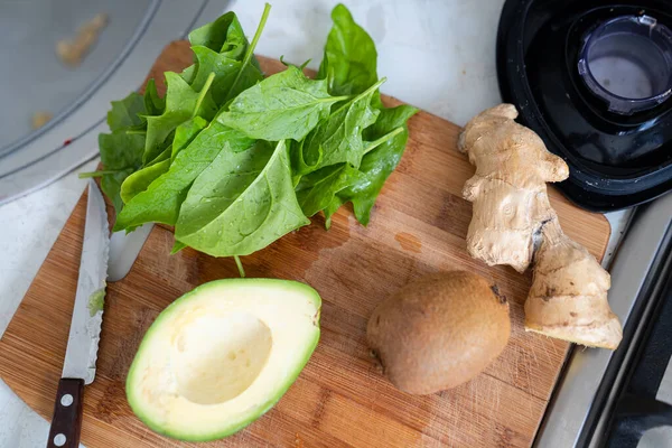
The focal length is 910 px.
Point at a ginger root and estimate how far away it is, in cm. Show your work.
Location: (532, 223)
Endpoints: (476, 115), (595, 346)
Size in the image = √((595 - 476)² + (346 - 115)²) = 260 px
Actual size ≈ 12.8 cm
Depth = focal length × actual size / size in the image = 910 × 12.8 / 260 = 44.8 cm
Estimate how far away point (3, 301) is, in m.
0.483
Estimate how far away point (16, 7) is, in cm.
54.8
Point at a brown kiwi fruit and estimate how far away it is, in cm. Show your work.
Location: (439, 332)
Endpoints: (378, 357), (506, 302)
Size in the image = √((506 - 378)² + (357 - 302)²) = 139 px
Actual size ≈ 6.4 cm
Depth = focal length × actual size / size in the image = 910 × 6.4 / 139 = 41.9 cm
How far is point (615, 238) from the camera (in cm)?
47.9
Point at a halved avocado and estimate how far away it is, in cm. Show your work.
Location: (223, 355)
Endpoints: (136, 413), (315, 292)
Size in the image = √((315 - 136)² + (413 - 292)²) = 216 px
Actual size ≈ 10.2 cm
Depth = focal length × actual size / size in the image = 910 × 10.2 / 216 = 43.0 cm
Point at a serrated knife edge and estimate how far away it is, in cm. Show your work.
Location: (90, 292)
Endpoints: (78, 378), (94, 183)
Size in the image = √((94 - 78)² + (378 - 183)²) = 196 px
Actual size ≈ 9.9 cm
Depth = focal length × actual size / size in the image = 910 × 9.9 / 196 = 46.0 cm
